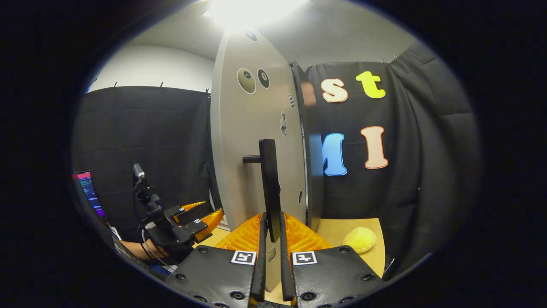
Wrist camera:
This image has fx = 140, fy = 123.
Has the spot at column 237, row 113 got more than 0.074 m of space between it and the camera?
yes
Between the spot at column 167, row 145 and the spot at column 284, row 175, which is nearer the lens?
the spot at column 284, row 175
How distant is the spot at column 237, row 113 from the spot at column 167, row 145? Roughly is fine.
about 0.82 m
